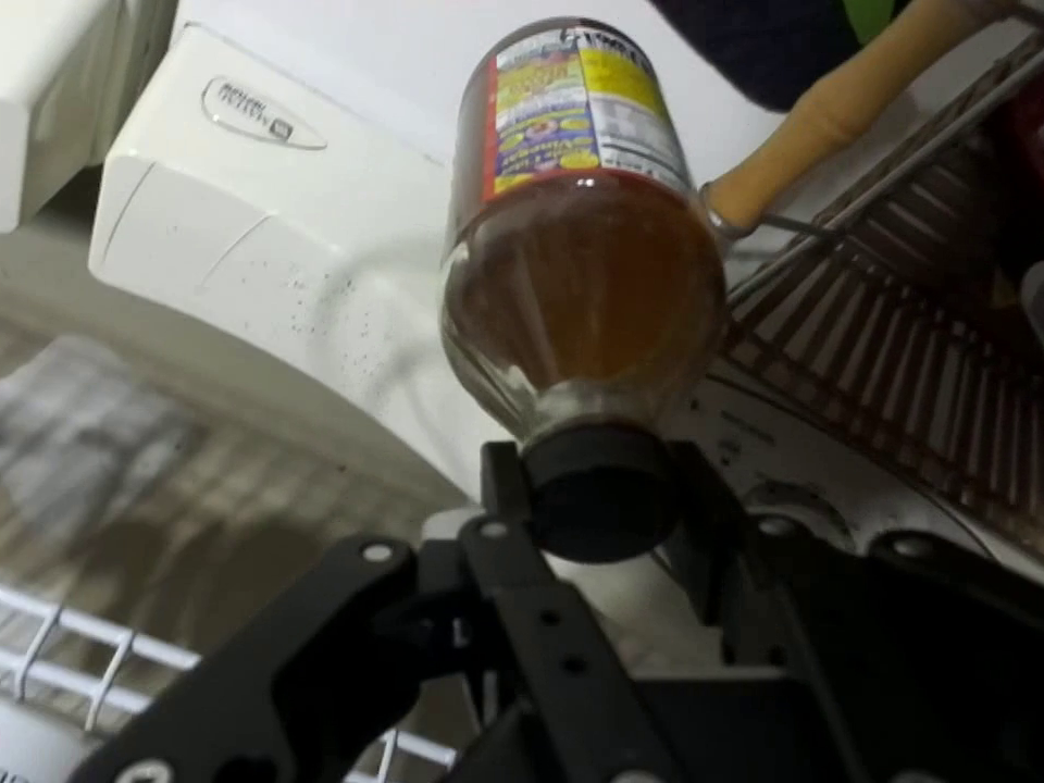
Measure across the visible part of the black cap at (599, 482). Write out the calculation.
Physical span: about 2.9 cm
Endpoints: (591, 425), (612, 562)
Apparent span = sqrt((612 - 591)^2 + (562 - 425)^2) = 139 px
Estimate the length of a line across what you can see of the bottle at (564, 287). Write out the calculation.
Physical span: about 6.9 cm
Endpoints: (446, 279), (724, 300)
Apparent span = sqrt((724 - 446)^2 + (300 - 279)^2) = 279 px
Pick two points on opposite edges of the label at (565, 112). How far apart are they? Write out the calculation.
Physical span: about 5.1 cm
Endpoints: (486, 113), (666, 111)
Apparent span = sqrt((666 - 486)^2 + (113 - 111)^2) = 180 px
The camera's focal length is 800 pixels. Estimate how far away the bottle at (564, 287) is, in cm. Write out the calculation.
Distance from the camera = focal length * physical span / apparent span = 800 * 6.9 / 279 = 19.8 cm
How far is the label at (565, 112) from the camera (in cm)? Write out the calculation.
Distance from the camera = focal length * physical span / apparent span = 800 * 5.1 / 180 = 22.7 cm
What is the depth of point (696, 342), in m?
0.193
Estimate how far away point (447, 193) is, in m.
0.450
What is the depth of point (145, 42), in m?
0.449
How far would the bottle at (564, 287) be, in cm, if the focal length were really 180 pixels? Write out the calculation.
Distance from the camera = focal length * physical span / apparent span = 180 * 6.9 / 279 = 4.5 cm
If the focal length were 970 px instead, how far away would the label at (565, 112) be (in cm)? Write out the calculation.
Distance from the camera = focal length * physical span / apparent span = 970 * 5.1 / 180 = 27.5 cm
